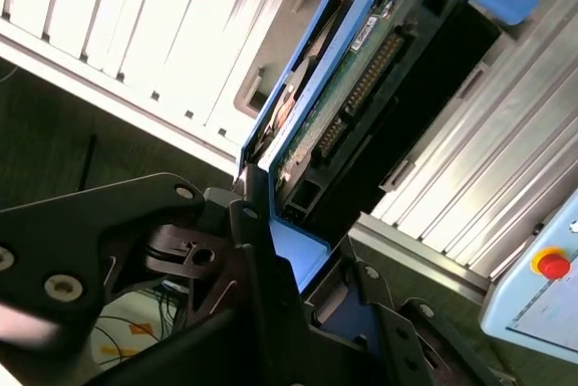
For a 5 centimeters opening, is the red button narrow enough?
Yes.
Which one is deeper in the image, the green circuit board or the red button? Tell me briefly.
The red button, I'd say.
